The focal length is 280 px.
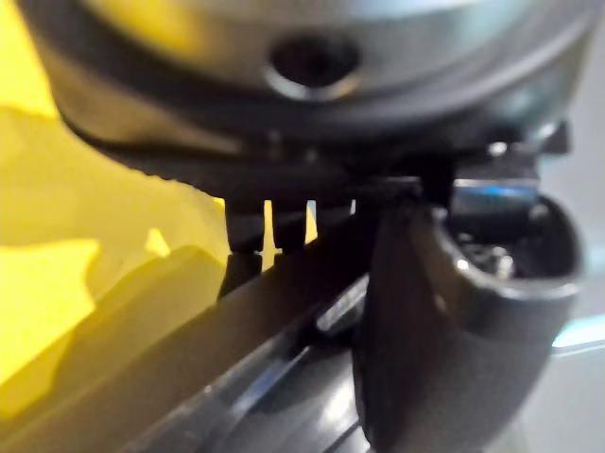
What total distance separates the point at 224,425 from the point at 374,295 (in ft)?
0.153

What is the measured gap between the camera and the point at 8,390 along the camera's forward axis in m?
0.088

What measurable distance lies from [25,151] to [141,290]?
0.071m

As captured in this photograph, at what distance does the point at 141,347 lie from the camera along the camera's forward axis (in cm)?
12.4

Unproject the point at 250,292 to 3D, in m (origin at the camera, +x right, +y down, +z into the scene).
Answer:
(-0.018, 0.014, 0.078)

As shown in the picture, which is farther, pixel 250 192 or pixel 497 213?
pixel 250 192

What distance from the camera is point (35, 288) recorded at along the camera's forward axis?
0.325 feet

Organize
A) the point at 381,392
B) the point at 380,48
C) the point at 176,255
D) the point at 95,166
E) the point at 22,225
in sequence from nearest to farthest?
the point at 380,48 < the point at 381,392 < the point at 22,225 < the point at 95,166 < the point at 176,255

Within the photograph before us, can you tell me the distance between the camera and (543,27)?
36 millimetres

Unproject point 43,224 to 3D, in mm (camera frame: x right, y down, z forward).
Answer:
(-103, -7, 105)

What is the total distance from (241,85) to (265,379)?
2.50 inches

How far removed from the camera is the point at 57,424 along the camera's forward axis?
0.061 meters

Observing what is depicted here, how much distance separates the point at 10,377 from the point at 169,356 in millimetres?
68

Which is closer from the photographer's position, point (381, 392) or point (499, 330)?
point (499, 330)

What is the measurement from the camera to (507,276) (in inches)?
1.65

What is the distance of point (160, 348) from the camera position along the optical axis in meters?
0.071

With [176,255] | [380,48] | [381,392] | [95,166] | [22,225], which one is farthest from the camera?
[176,255]

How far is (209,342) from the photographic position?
70 mm

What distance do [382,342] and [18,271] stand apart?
0.122 metres

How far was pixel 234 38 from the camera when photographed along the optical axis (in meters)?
0.038

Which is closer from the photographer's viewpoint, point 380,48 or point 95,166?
point 380,48

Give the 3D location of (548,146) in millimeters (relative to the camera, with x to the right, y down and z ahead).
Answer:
(43, -18, 53)
